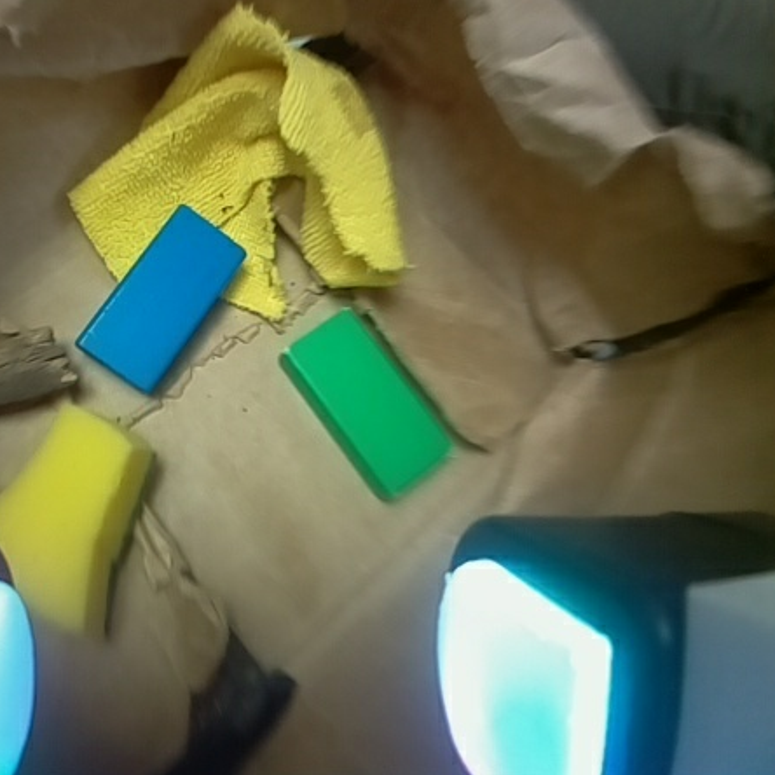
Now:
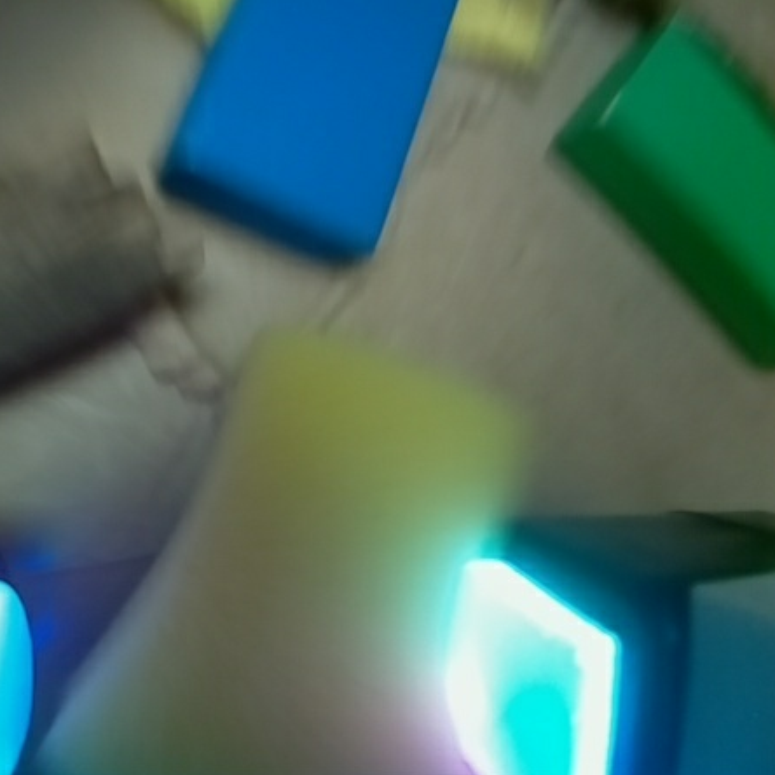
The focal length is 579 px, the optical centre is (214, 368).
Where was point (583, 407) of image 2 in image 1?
[260, 486]
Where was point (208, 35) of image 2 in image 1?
[119, 281]
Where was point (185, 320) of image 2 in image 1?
[75, 402]
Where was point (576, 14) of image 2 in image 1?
[316, 295]
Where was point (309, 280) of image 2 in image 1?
[137, 398]
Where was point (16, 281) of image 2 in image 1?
[8, 374]
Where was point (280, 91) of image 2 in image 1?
[126, 322]
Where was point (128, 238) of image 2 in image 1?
[53, 367]
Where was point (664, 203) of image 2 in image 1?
[317, 395]
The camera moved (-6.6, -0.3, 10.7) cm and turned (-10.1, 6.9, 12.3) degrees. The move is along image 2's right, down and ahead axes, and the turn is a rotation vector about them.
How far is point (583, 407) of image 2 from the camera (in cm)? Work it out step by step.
Match in image 1: (260, 486)
Lens distortion: too large to triangulate
Depth by eye ≈ 9.4 cm
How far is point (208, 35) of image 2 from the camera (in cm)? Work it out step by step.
Match in image 1: (119, 281)
Lens distortion: too large to triangulate
Depth by eye ≈ 8.5 cm
